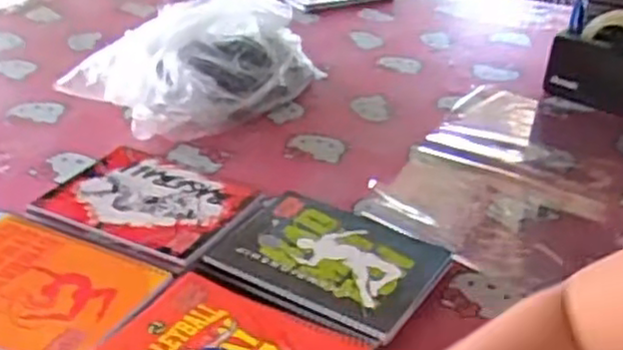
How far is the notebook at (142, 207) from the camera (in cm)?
76.4
